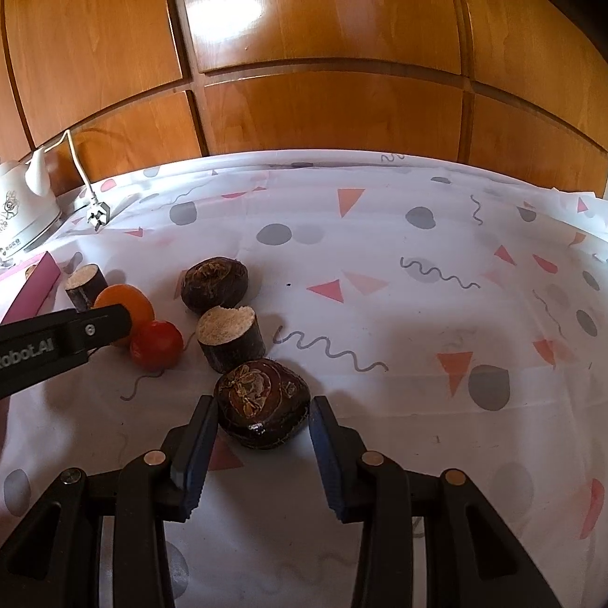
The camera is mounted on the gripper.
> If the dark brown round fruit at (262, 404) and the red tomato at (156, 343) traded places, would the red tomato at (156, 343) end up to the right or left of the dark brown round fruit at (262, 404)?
right
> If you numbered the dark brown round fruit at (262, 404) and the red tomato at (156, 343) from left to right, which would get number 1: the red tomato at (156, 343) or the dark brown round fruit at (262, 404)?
the red tomato
